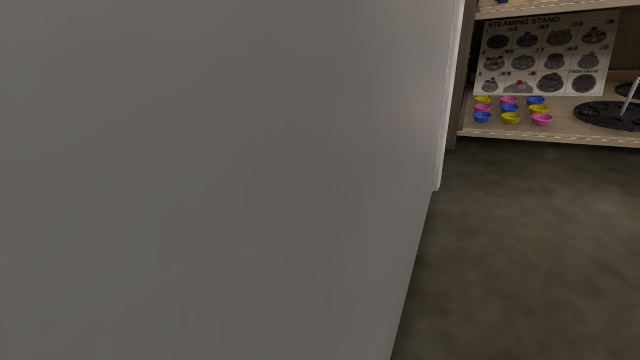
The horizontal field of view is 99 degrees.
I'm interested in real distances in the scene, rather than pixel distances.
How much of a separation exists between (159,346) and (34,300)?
0.090ft

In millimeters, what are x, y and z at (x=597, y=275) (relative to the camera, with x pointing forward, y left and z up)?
(545, -549, -189)

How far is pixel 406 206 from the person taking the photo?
369 millimetres

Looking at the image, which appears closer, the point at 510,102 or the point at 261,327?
the point at 261,327

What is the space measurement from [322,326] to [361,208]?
0.073 m

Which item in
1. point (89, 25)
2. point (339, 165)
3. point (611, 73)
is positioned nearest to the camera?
point (89, 25)

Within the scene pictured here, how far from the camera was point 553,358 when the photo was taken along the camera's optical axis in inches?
17.40

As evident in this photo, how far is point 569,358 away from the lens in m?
0.439

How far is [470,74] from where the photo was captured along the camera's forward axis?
1353mm

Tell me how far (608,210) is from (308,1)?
932mm

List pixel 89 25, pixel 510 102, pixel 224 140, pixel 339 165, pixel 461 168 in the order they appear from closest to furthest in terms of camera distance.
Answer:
pixel 89 25 → pixel 224 140 → pixel 339 165 → pixel 461 168 → pixel 510 102

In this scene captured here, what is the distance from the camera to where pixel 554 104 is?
40.13 inches

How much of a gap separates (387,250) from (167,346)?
0.254m

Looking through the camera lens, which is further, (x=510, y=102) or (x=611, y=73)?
(x=611, y=73)

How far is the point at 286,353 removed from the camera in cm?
11.3

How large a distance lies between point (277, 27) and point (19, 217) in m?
0.069

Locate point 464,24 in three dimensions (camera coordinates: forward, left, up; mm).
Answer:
(790, -415, 446)

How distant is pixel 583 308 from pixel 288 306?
651 millimetres

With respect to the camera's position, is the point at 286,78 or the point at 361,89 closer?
the point at 286,78

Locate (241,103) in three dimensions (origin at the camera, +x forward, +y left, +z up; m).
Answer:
(0.070, 0.020, 0.019)

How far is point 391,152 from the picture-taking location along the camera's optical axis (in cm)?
23.6

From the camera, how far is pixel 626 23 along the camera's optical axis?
104.1 cm

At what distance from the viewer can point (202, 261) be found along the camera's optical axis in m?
0.066
